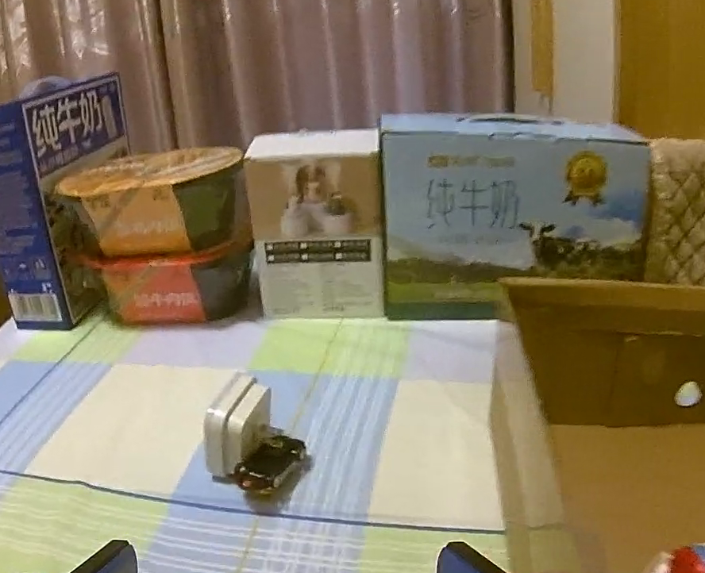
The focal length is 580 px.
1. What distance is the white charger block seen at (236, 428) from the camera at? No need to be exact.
The depth is 397 mm.
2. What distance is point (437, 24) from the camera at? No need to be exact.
The depth is 1417 mm.
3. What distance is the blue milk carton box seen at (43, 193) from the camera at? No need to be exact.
The depth is 588 mm.
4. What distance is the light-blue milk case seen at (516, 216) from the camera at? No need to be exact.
The depth is 580 mm.
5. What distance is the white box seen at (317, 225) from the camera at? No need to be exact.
The depth is 602 mm.
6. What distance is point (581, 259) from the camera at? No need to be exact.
The depth is 594 mm.
